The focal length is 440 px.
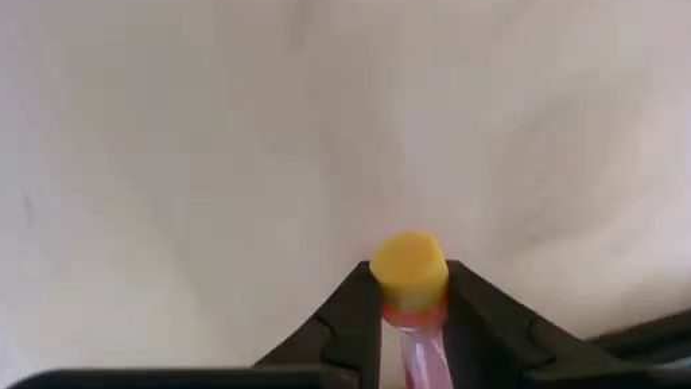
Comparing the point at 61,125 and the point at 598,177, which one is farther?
the point at 598,177

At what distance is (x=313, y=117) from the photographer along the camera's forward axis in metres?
0.112

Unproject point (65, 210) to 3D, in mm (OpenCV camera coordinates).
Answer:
(-72, 4, 114)

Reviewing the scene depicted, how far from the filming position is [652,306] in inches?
7.83

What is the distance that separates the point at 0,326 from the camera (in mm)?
131

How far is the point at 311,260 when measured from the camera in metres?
0.141

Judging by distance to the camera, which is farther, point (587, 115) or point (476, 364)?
point (587, 115)

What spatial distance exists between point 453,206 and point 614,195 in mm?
63

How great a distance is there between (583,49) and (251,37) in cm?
8.7

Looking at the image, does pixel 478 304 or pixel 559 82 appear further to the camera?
pixel 559 82

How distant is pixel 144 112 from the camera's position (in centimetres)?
10.4

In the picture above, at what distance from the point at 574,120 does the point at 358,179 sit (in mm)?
67

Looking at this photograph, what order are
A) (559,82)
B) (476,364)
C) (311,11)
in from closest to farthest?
(476,364) → (311,11) → (559,82)

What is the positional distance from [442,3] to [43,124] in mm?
95

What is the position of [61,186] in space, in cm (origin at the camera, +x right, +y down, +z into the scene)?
(-7.0, -0.2, 11.0)

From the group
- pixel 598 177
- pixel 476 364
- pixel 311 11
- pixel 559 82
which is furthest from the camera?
pixel 598 177

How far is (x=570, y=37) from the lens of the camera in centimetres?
11.3

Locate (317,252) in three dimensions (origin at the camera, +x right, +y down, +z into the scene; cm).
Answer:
(-0.9, 1.8, 13.9)

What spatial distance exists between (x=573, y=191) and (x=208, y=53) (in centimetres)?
12.1

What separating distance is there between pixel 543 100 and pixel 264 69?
7.8 centimetres

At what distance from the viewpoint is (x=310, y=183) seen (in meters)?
0.124

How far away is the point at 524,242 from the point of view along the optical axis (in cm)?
15.5

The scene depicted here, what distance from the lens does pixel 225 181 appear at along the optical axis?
118mm
